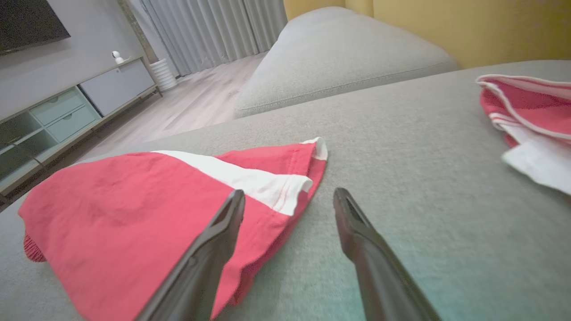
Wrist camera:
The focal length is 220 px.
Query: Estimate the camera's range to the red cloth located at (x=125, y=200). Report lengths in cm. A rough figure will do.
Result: 20
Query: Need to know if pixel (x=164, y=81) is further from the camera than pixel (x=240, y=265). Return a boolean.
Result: true
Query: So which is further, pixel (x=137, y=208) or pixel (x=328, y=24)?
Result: pixel (x=328, y=24)
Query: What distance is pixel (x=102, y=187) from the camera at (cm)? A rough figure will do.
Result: 21
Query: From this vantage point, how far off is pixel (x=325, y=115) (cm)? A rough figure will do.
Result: 29
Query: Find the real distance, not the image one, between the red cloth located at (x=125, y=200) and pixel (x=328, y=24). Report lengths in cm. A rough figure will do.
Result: 117
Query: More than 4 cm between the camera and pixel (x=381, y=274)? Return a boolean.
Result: true
